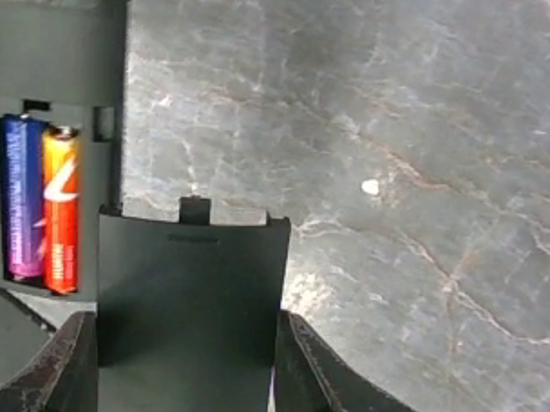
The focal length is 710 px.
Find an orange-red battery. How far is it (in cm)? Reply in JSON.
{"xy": [62, 147], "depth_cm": 17.0}
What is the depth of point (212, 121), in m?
0.32
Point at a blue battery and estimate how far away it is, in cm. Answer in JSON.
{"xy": [22, 131], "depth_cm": 17.1}
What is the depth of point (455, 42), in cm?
29.0
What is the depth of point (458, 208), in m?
0.31
